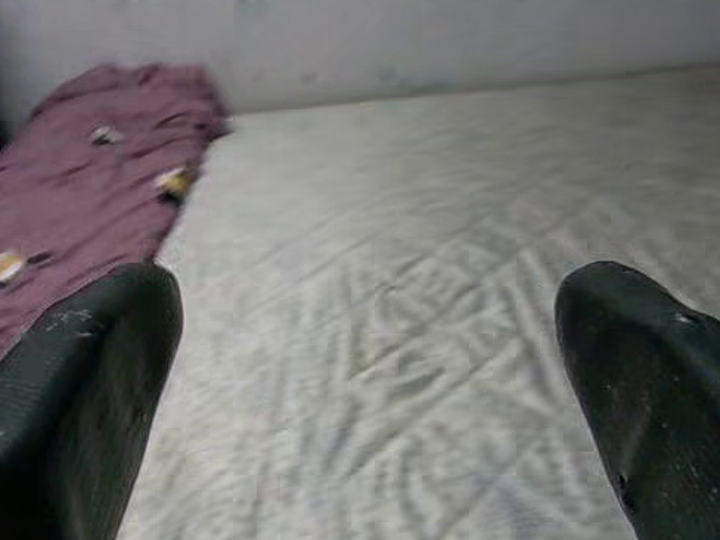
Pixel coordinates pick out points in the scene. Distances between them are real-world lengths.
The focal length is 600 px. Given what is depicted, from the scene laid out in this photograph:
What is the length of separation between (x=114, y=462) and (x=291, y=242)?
829mm

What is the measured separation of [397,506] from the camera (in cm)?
51.3

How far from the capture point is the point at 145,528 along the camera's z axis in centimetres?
51.0

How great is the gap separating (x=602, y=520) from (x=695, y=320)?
480mm

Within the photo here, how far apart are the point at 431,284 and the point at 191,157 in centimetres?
61.6

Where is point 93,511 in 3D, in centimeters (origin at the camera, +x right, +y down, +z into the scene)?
(-3.2, 2.9, 7.0)

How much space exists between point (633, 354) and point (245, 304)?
2.367ft

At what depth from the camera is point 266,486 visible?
540 millimetres

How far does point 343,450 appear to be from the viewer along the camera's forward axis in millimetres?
568

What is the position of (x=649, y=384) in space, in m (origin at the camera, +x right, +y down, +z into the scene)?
(0.037, 0.014, 0.078)

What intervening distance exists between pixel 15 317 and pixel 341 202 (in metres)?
0.51

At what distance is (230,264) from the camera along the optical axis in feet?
2.83

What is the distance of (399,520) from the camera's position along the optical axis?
50.2 cm

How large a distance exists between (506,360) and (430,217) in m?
0.33

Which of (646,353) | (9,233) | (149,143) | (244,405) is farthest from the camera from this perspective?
(149,143)

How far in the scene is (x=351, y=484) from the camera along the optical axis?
1.756 feet

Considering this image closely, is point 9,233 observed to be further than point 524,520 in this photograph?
Yes

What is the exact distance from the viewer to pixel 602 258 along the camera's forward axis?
2.627ft

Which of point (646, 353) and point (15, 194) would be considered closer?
point (646, 353)

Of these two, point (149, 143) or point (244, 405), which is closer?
point (244, 405)

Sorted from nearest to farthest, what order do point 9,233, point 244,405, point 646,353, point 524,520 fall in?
point 646,353, point 524,520, point 244,405, point 9,233

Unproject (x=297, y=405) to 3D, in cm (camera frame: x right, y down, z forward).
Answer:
(-6.5, 14.0, 62.1)

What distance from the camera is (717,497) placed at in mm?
66
